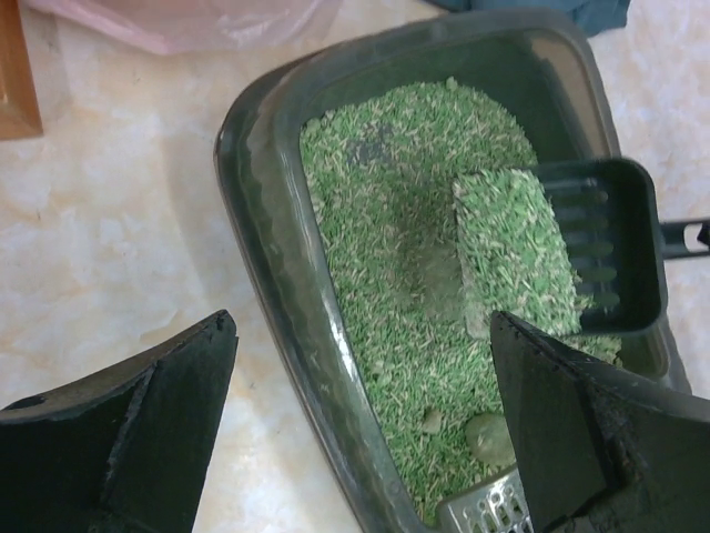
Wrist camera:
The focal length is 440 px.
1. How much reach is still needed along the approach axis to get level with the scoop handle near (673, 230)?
Something like 3.6in.
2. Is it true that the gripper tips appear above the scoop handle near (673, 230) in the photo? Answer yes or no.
No.
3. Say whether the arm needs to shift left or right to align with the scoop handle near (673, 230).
Right, as far as I can tell.
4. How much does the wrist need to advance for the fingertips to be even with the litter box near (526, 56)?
Close to 8.4in.
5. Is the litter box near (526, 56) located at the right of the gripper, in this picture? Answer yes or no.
Yes.
